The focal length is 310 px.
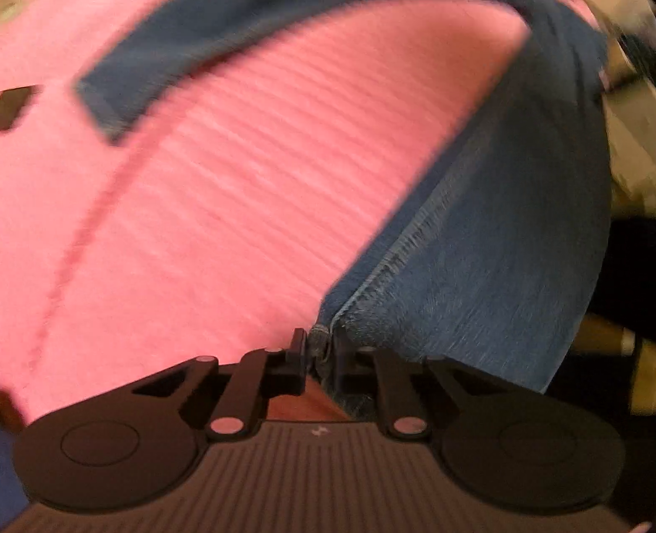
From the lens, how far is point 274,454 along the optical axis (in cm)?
5.4

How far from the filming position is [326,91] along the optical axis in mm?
178

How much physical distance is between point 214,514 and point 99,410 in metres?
0.04

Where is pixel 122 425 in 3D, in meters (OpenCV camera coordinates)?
(-0.047, 0.036, 0.053)

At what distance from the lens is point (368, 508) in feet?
0.13

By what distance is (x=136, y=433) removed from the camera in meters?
0.05

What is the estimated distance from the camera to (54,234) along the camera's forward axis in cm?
17.7

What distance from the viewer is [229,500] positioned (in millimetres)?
41

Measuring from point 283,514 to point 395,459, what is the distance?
0.97 inches

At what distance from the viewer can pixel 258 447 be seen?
5.6 centimetres

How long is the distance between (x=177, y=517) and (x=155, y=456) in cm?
1.6

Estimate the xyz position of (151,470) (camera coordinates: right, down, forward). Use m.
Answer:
(-0.033, 0.038, 0.043)

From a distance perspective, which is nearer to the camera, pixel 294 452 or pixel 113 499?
pixel 113 499

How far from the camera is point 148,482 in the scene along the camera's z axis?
0.04 meters
